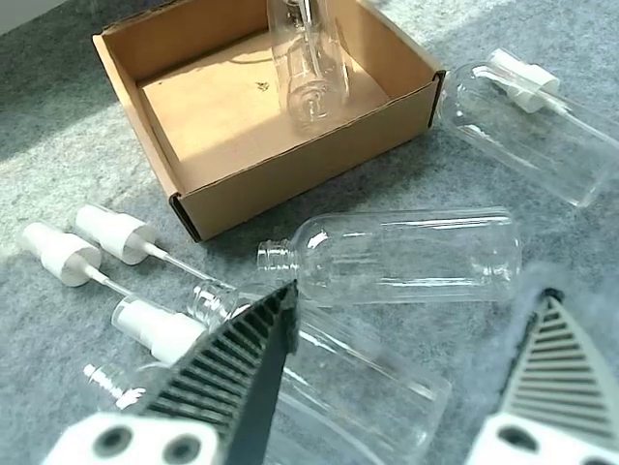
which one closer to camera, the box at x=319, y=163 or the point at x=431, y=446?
the point at x=431, y=446

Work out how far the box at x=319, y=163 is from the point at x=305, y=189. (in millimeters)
roughly 20 mm

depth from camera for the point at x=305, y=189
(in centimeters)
roughly 24.5 cm

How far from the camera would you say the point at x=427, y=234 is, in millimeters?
roughly 225 mm

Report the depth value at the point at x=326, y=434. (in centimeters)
roughly 18.2 cm

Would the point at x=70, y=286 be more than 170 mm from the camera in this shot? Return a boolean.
true

